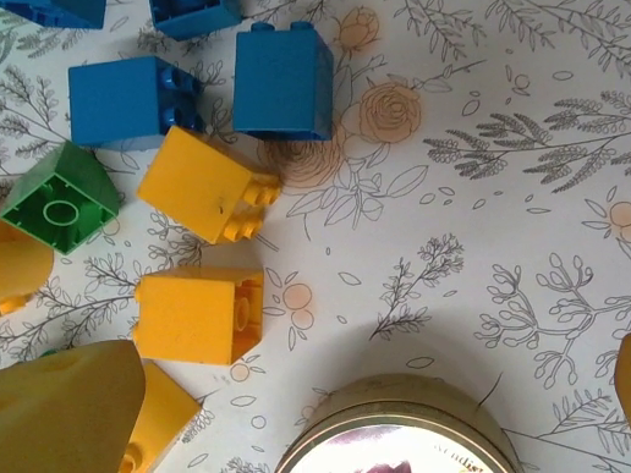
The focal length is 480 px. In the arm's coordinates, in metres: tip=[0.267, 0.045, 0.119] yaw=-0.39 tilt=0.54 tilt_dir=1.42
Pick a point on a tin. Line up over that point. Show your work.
Tin: at (401, 430)
Spot straight below the gripper: (414, 284)
Gap right in the image: about -0.003 m
Gap up in the image: about -0.043 m
Image right, in the arm's axes = (cos(yaw), sin(yaw)) = (cos(-0.39), sin(-0.39)) = (0.925, -0.380)
Image up, in the arm's axes = (-sin(yaw), cos(yaw)) = (0.380, 0.925)
Move = gap right * image right + gap up * image up = -0.003 * (0.925, -0.380) + (-0.043) * (0.380, 0.925) = (-0.019, -0.039) m
Goal = tip + move = (0.267, 0.045) + (-0.019, -0.039) = (0.248, 0.006) m
Distance to move = sqrt((-0.019)^2 + (-0.039)^2) = 0.043 m
Lined up before the move (within 0.02 m)? 0.043 >= 0.02, so no
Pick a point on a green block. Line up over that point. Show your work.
Green block: at (59, 207)
Spot straight below the gripper: (414, 284)
Gap right in the image: about -0.151 m
Gap up in the image: about 0.035 m
Image right, in the arm's axes = (cos(yaw), sin(yaw)) = (cos(-0.39), sin(-0.39)) = (0.925, -0.380)
Image up, in the arm's axes = (-sin(yaw), cos(yaw)) = (0.380, 0.925)
Move = gap right * image right + gap up * image up = -0.151 * (0.925, -0.380) + 0.035 * (0.380, 0.925) = (-0.126, 0.090) m
Goal = tip + move = (0.267, 0.045) + (-0.126, 0.090) = (0.141, 0.135) m
Distance to move = sqrt((-0.126)^2 + 0.090^2) = 0.155 m
Lined up before the move (within 0.02 m)? 0.155 >= 0.02, so no
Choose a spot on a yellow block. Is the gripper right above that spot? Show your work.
Yellow block: at (199, 314)
Spot straight below the gripper: (414, 284)
Gap right in the image: about -0.079 m
Gap up in the image: about -0.008 m
Image right, in the arm's axes = (cos(yaw), sin(yaw)) = (cos(-0.39), sin(-0.39)) = (0.925, -0.380)
Image up, in the arm's axes = (-sin(yaw), cos(yaw)) = (0.380, 0.925)
Move = gap right * image right + gap up * image up = -0.079 * (0.925, -0.380) + (-0.008) * (0.380, 0.925) = (-0.076, 0.023) m
Goal = tip + move = (0.267, 0.045) + (-0.076, 0.023) = (0.191, 0.068) m
Distance to move = sqrt((-0.076)^2 + 0.023^2) = 0.079 m
Lined up (within 0.02 m)? 0.079 >= 0.02, so no
